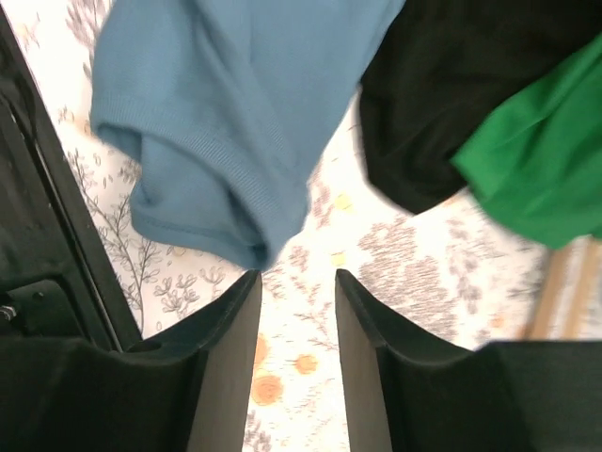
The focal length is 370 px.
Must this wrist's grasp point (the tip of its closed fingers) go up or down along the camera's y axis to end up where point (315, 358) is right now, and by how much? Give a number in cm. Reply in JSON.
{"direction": "down", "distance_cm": 9.0}

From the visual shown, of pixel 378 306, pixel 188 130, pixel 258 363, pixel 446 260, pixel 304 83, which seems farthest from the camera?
pixel 446 260

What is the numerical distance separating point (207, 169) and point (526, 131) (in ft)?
0.854

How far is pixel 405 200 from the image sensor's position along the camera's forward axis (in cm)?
29.6

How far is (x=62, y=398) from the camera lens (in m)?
0.032

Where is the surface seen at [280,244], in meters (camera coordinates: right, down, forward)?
(-0.012, 0.009, 0.224)

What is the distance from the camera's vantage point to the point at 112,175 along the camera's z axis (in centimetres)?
24.2

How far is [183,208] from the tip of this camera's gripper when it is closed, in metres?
0.094

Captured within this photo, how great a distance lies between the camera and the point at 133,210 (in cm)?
21.2

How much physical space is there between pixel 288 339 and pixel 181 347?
0.783 ft

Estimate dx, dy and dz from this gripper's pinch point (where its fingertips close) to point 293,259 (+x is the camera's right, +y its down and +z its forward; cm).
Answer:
(-0.5, 0.4, 14.3)

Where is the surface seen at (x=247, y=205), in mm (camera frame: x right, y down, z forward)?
(-30, -14, 207)

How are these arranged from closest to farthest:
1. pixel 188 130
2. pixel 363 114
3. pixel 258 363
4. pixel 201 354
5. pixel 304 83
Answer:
pixel 201 354 → pixel 188 130 → pixel 304 83 → pixel 363 114 → pixel 258 363

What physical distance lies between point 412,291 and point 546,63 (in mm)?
210

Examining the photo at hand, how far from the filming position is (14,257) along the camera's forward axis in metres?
0.233

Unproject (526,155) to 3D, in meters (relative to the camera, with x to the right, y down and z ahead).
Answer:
(0.193, -0.064, 0.315)

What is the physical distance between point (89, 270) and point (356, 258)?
198 millimetres

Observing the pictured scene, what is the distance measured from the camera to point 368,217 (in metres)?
0.306

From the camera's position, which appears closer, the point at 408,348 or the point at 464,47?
the point at 408,348

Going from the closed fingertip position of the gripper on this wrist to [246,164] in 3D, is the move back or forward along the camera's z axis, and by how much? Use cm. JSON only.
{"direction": "forward", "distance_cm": 5.8}

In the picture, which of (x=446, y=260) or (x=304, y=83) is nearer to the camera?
(x=304, y=83)

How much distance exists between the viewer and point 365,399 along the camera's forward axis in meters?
0.080

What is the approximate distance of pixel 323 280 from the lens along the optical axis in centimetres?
30.3

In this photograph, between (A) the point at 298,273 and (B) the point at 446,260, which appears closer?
(A) the point at 298,273

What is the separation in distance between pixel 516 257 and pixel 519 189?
7.9 cm

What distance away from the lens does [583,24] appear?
0.865 ft

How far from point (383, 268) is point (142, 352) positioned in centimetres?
27.0
